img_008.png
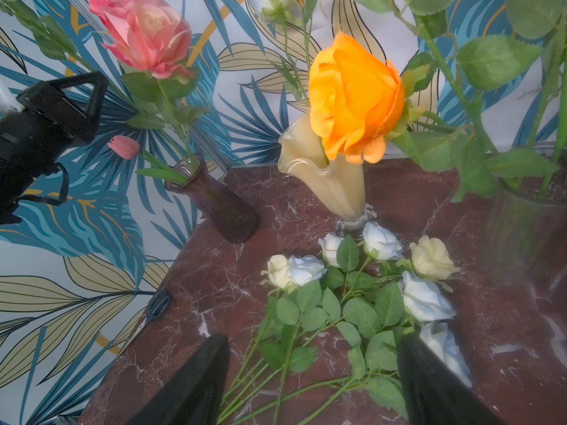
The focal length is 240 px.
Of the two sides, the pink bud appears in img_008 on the left.
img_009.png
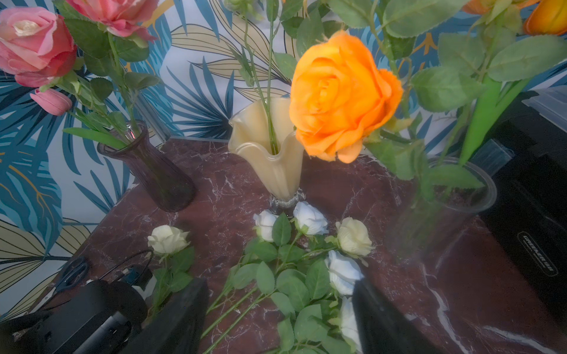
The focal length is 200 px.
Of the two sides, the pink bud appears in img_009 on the left.
